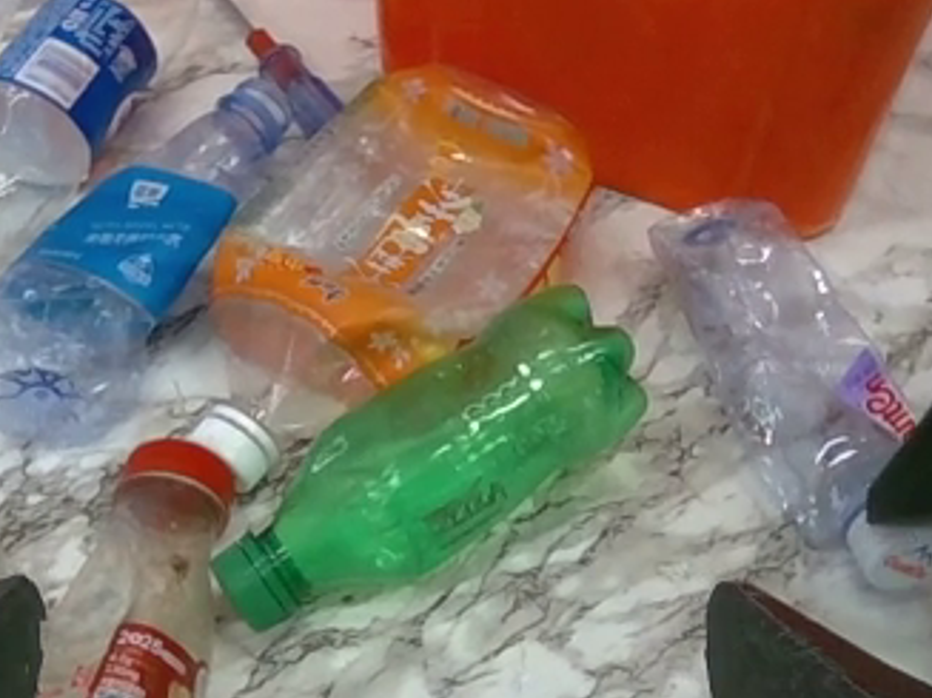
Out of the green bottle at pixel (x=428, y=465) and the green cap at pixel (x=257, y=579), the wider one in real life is the green bottle.
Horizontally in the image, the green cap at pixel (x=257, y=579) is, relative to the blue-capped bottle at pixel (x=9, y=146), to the right.
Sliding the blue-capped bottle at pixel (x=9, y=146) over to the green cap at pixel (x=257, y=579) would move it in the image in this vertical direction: down.
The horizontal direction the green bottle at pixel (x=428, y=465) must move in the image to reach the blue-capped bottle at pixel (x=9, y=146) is left.
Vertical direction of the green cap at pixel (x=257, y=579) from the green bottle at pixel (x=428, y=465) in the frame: down
